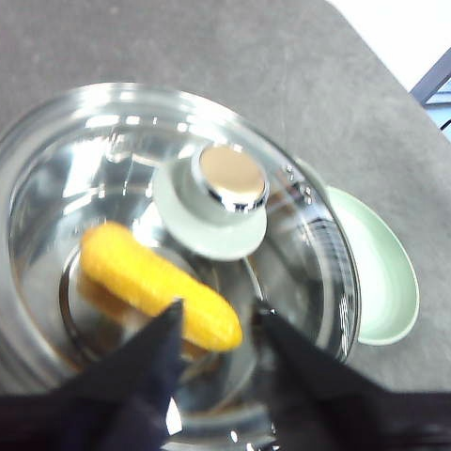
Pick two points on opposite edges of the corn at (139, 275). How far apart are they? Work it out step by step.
Physical span ≈ 13.4 cm
Endpoints: (83, 236), (238, 345)
Span in the image = √((238 − 83)² + (345 − 236)²) = 189 px
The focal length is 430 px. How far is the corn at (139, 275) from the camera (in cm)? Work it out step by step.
Depth = focal length × physical span ÷ span in the image = 430 × 13.4 ÷ 189 = 30.5 cm
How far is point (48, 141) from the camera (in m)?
0.269
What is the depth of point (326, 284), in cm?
29.7
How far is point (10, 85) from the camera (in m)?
0.454
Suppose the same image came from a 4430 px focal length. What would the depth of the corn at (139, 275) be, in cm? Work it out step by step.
Depth = focal length × physical span ÷ span in the image = 4430 × 13.4 ÷ 189 = 314.1 cm
